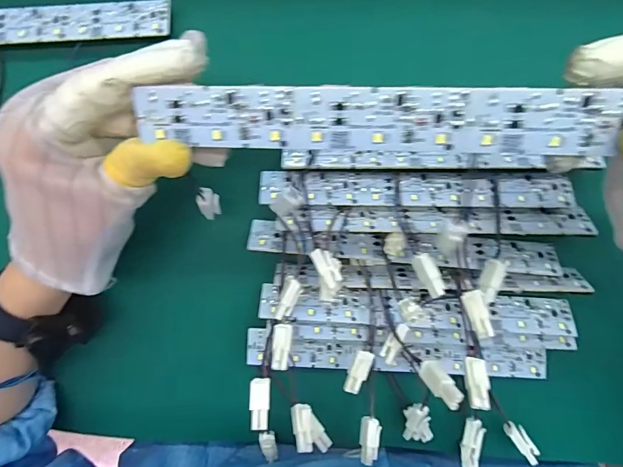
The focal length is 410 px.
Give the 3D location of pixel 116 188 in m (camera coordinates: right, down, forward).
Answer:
(-0.084, -0.019, 0.174)

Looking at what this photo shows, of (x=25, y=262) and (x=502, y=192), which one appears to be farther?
(x=502, y=192)

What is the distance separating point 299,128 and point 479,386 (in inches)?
6.24

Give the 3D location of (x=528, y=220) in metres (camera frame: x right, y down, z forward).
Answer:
(0.134, -0.008, 0.262)

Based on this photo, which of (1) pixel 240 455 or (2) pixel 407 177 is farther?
(1) pixel 240 455

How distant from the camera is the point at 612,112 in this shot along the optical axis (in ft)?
0.495

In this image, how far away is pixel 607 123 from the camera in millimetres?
153

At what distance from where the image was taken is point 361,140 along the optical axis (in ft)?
0.530

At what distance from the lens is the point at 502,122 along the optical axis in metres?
0.155

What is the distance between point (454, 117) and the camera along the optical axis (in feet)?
0.510

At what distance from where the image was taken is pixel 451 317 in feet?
0.854

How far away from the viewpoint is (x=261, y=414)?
0.228m

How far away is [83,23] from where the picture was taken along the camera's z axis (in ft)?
0.833

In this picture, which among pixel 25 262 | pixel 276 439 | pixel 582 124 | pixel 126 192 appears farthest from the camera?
pixel 276 439

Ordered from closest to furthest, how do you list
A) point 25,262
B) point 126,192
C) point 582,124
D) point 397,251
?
point 582,124 → point 126,192 → point 25,262 → point 397,251

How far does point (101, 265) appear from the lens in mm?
208

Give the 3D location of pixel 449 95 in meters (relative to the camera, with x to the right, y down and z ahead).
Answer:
(0.050, -0.050, 0.152)

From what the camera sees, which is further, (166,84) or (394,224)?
(394,224)

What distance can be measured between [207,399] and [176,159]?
0.265m

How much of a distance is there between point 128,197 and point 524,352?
0.840ft

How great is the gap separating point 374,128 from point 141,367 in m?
0.279

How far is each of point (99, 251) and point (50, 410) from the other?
152 millimetres

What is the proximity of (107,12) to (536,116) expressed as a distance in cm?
25.3
